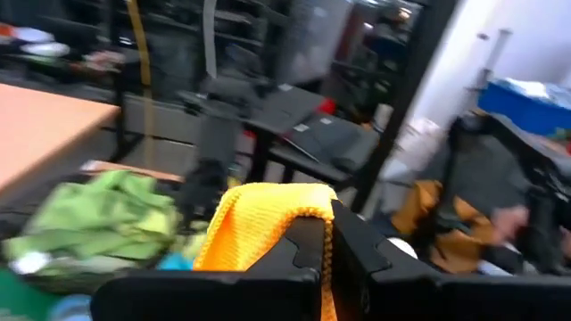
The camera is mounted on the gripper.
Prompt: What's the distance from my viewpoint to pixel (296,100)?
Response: Approximately 142.6 centimetres.

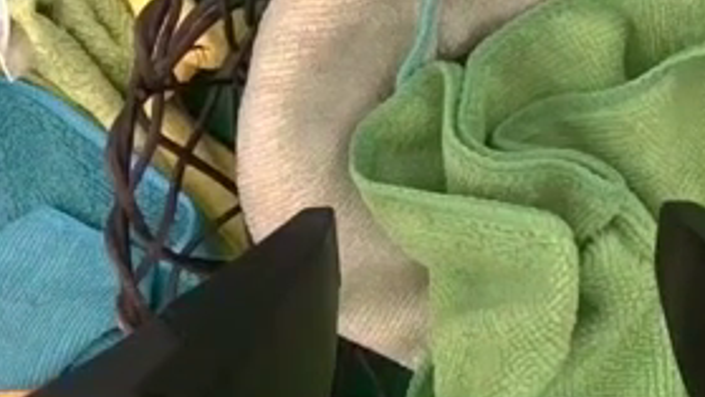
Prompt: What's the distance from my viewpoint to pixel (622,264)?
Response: Approximately 21.9 centimetres.

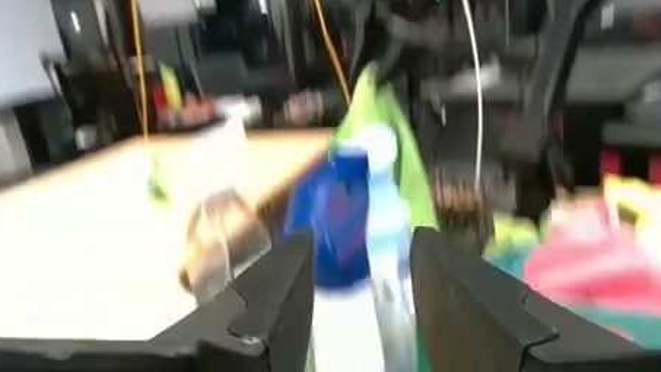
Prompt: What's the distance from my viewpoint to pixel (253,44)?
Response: Approximately 373.0 centimetres.

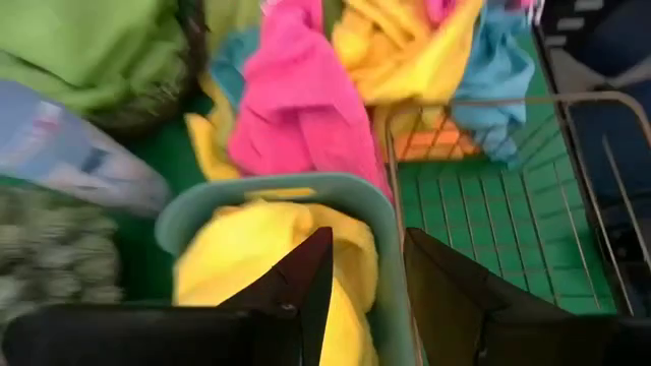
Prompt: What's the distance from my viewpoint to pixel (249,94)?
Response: Approximately 33.4 centimetres.

